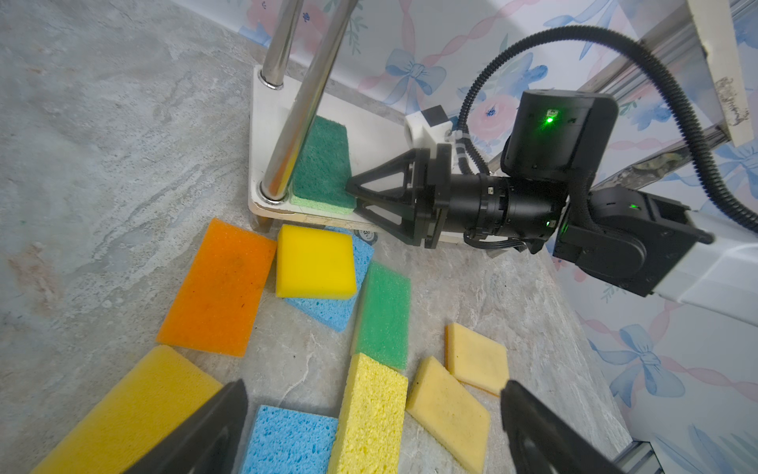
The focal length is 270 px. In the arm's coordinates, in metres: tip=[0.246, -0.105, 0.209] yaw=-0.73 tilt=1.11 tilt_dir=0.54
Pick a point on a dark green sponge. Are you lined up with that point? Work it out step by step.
Dark green sponge: at (322, 164)
Spot straight below the gripper: (260, 413)
Error right in the picture ≈ 0.006 m
Error up in the picture ≈ 0.220 m
Picture right, in the arm's axes = (cos(yaw), sin(yaw)) = (cos(-0.73), sin(-0.73)) = (0.745, -0.667)
Picture up, in the arm's axes = (-sin(yaw), cos(yaw)) = (0.667, 0.745)
Move = error right × picture right + error up × picture up = 0.006 × (0.745, -0.667) + 0.220 × (0.667, 0.745) = (0.151, 0.160) m
Target = tip + move = (0.246, -0.105) + (0.151, 0.160) = (0.397, 0.055) m
Length of the move = √(0.151² + 0.160²) = 0.220 m
Lined up (within 0.02 m)? 0.220 ≥ 0.02, so no
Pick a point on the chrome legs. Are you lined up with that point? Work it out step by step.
Chrome legs: at (303, 103)
Spot straight below the gripper: (260, 413)
Error right in the picture ≈ -0.039 m (as if seen from straight overhead; perspective puts the point's pixel right of the landing spot)
Error up in the picture ≈ 0.165 m
Picture right, in the arm's axes = (cos(yaw), sin(yaw)) = (cos(-0.73), sin(-0.73)) = (0.745, -0.667)
Picture up, in the arm's axes = (-sin(yaw), cos(yaw)) = (0.667, 0.745)
Move = error right × picture right + error up × picture up = -0.039 × (0.745, -0.667) + 0.165 × (0.667, 0.745) = (0.081, 0.149) m
Target = tip + move = (0.246, -0.105) + (0.081, 0.149) = (0.327, 0.044) m
Length of the move = √(0.081² + 0.149²) = 0.170 m
Lined up (within 0.02 m)? 0.170 ≥ 0.02, so no
